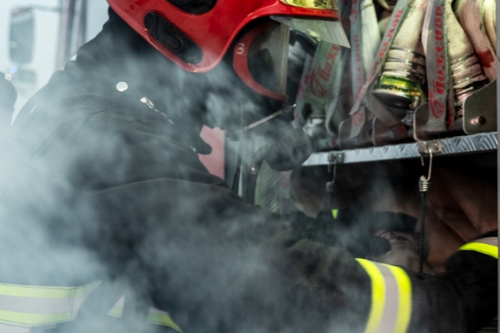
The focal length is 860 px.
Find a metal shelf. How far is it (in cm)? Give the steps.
Position in the image: (408, 149)
Edges: (301, 163), (496, 141)
Size in the image = √((496 - 301)² + (163 - 141)²) = 196 px
Physical size ≈ 29.6 cm
Distance = focal length · physical size / size in the image = 860 · 29.6 / 196 = 129.9 cm
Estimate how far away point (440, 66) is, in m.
1.335
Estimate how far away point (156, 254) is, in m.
0.945
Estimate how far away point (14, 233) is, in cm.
103.4
